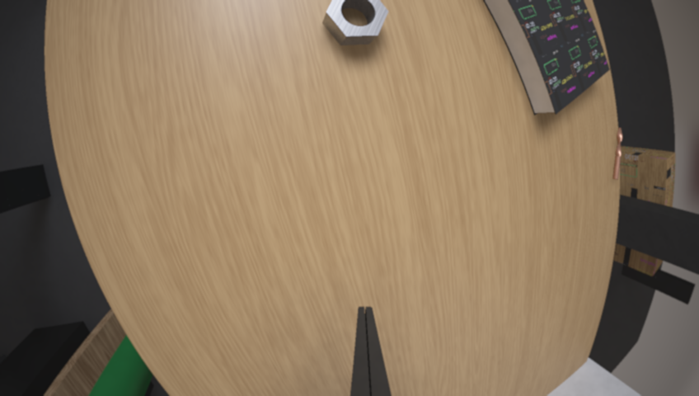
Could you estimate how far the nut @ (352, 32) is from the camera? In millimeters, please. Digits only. 172
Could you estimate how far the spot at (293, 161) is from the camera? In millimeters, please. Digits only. 199
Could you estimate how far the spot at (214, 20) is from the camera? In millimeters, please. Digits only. 166
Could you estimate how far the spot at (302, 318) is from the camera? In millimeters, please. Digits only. 223
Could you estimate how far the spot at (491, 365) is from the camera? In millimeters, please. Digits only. 298
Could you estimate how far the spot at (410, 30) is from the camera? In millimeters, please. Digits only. 200
